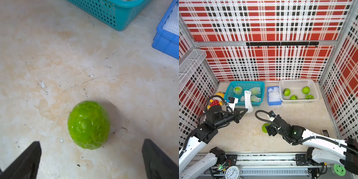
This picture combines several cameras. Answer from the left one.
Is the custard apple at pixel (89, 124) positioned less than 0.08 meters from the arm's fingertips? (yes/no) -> No
